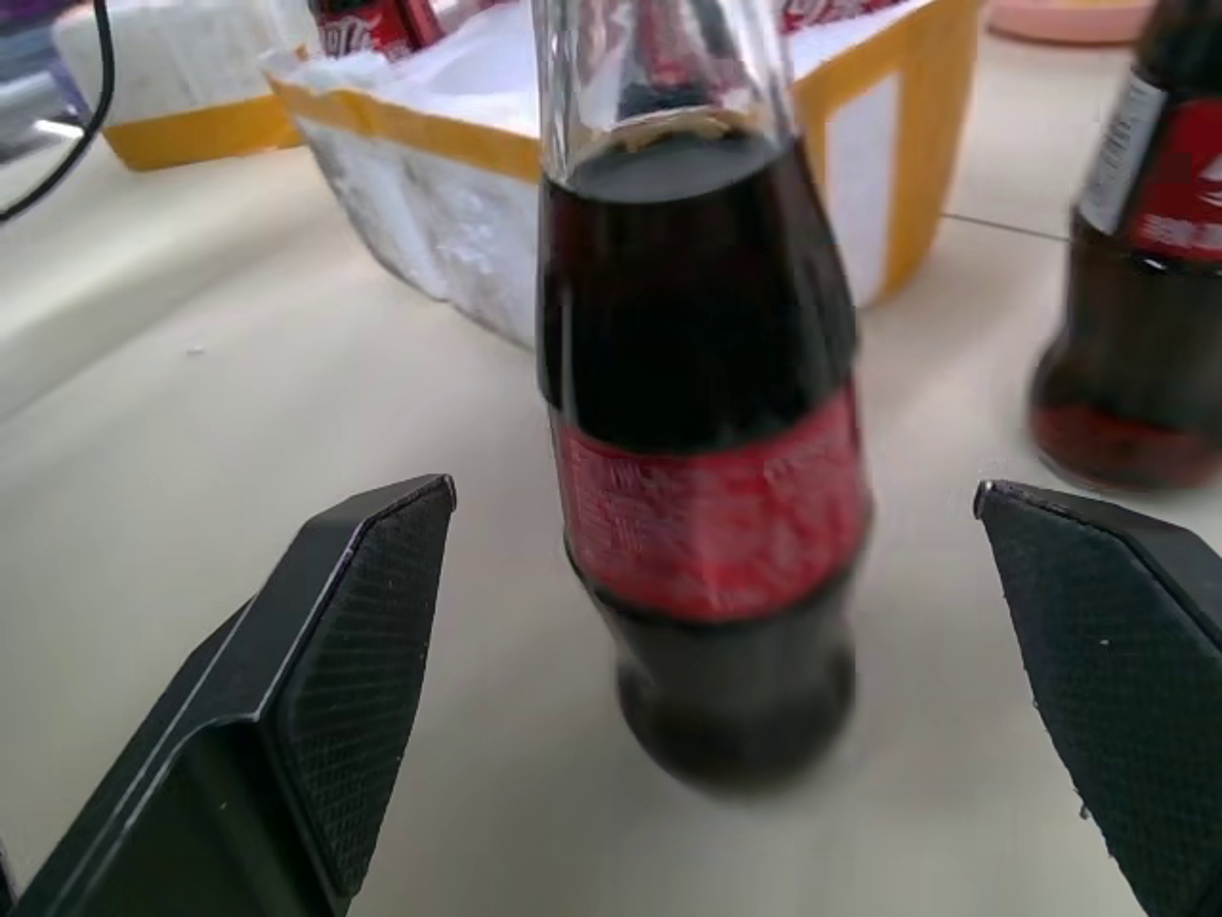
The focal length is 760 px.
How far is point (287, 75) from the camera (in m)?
0.315
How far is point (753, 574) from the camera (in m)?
0.114
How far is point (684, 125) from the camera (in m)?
0.092
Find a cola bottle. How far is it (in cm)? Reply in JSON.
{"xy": [1127, 392], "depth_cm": 19.5}
